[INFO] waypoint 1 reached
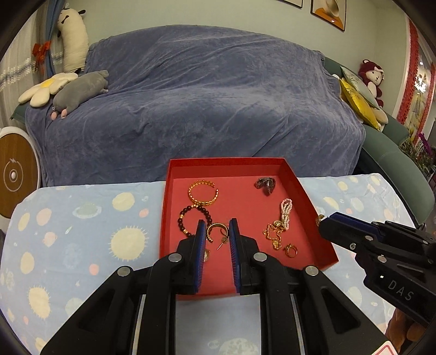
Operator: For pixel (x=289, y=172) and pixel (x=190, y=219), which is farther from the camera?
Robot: Farther: pixel (x=289, y=172)
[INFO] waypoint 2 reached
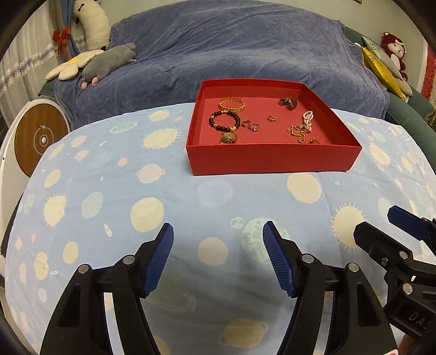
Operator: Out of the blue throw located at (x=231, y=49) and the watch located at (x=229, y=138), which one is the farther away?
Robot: the blue throw
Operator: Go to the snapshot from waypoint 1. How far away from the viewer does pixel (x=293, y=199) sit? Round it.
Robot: Its depth is about 31 centimetres.
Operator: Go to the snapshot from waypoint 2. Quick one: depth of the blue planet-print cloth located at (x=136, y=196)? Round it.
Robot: It's 20 centimetres away.
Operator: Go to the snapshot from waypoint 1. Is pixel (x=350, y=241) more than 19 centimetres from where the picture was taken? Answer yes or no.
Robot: no
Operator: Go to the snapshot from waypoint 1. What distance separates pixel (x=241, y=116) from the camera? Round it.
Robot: About 71 centimetres from the camera.
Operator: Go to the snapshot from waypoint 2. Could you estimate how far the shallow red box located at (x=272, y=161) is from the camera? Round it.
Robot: That's 20 centimetres.
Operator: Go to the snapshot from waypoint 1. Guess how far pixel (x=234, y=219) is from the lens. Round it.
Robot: 12 centimetres, roughly.
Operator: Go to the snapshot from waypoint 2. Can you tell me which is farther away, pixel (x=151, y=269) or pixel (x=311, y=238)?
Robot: I think pixel (x=311, y=238).
